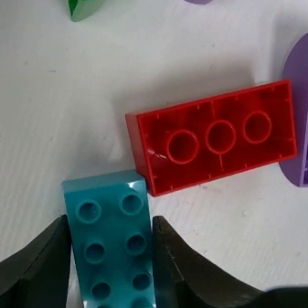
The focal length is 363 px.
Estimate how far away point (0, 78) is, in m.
0.137
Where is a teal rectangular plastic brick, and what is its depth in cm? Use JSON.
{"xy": [110, 251], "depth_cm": 14.0}
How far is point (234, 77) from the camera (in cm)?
15.9
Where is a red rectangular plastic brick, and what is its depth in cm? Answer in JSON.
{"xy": [215, 137], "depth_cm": 14.3}
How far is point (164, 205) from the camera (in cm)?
16.3
